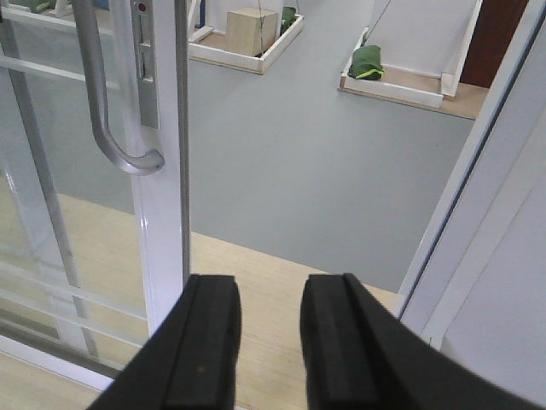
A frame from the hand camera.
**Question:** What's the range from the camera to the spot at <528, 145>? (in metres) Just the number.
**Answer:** 0.414

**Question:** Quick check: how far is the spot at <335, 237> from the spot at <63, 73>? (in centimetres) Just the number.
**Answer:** 125.5

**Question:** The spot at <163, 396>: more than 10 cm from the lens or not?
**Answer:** nope

